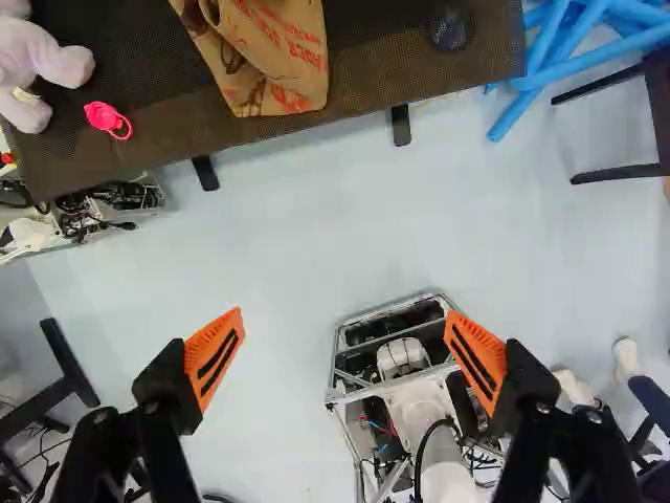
The spot at pixel <244, 91> — depth (millimeters)? Approximately 393 mm
Give me the range from the camera to the spot at pixel <123, 110>. Answer in millimeters. Approximately 498 mm
What depth does the camera see the spot at pixel <89, 392> at (millimeters)? Approximately 1441 mm
Check if the spot at pixel <321, 346> is closer to camera than the spot at pixel <334, 60>. No
Estimate the camera's range to the spot at pixel <514, 81>. Answer in millimeters. Approximately 902 mm
How far is the spot at pixel <499, 276> from me, looking through this camera (millimeters)? Approximately 1236 mm
